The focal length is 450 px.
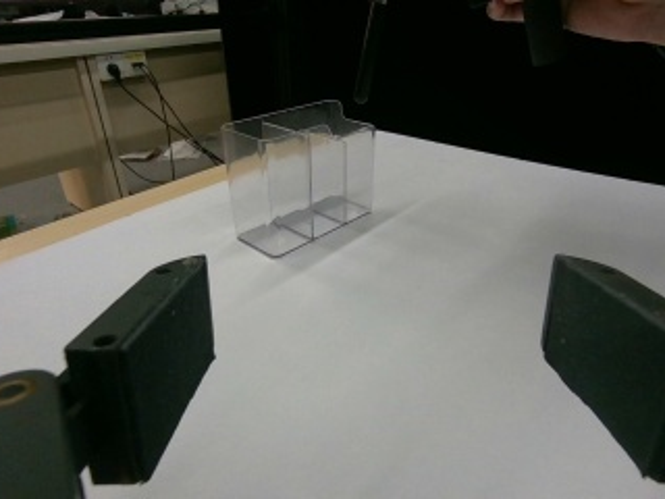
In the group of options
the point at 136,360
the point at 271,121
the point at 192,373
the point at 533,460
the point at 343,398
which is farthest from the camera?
the point at 271,121

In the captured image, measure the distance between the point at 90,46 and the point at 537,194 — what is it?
1.521 metres

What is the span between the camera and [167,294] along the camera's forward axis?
0.080 m

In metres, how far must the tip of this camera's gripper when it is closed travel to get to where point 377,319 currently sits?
0.200

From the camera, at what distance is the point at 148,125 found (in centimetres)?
168.5

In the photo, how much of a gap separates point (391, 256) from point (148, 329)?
0.318 meters

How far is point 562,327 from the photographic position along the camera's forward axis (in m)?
0.096

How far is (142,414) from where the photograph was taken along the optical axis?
0.225 ft

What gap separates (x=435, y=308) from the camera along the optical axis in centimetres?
31.9

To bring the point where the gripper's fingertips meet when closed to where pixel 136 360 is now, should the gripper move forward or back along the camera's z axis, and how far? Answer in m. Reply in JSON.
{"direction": "back", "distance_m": 0.046}

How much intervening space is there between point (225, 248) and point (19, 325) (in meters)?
0.156

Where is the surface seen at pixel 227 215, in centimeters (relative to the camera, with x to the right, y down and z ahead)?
(-10.3, -3.4, 45.0)

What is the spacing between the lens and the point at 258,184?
353 millimetres

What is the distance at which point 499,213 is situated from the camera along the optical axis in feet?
1.466

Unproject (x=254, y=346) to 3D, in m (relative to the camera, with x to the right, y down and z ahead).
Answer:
(-0.049, 0.061, 0.287)

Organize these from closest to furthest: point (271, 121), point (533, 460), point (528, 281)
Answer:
point (533, 460) < point (528, 281) < point (271, 121)

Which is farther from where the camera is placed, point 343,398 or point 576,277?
point 343,398

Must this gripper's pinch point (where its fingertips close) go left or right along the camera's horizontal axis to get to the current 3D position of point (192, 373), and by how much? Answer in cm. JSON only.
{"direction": "left", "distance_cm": 4.0}

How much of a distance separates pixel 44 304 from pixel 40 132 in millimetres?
1446

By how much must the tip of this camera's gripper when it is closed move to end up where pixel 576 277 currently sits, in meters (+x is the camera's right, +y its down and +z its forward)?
(0.038, -0.002, -0.023)

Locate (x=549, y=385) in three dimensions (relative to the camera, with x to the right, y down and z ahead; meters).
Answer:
(0.126, 0.079, 0.256)

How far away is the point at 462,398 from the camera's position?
9.82 inches

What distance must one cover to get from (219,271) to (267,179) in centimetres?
8.4

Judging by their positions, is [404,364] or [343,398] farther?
[404,364]

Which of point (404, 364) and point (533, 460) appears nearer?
point (533, 460)

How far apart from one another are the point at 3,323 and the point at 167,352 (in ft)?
1.006

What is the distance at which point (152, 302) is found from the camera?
7.7 cm
